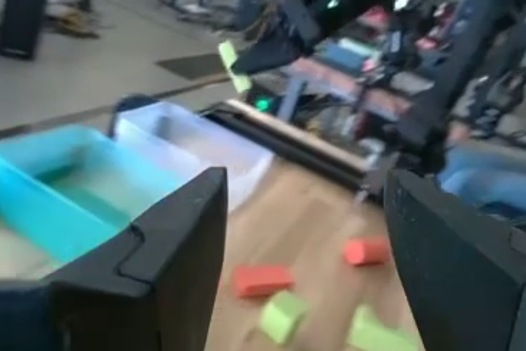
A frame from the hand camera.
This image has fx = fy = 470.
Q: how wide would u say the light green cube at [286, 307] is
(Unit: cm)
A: approximately 3.3 centimeters
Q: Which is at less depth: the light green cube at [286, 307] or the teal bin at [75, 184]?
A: the light green cube
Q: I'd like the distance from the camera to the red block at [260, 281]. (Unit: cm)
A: approximately 46.9 centimeters
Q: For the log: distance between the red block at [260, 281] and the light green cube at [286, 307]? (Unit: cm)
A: approximately 5.2 centimeters
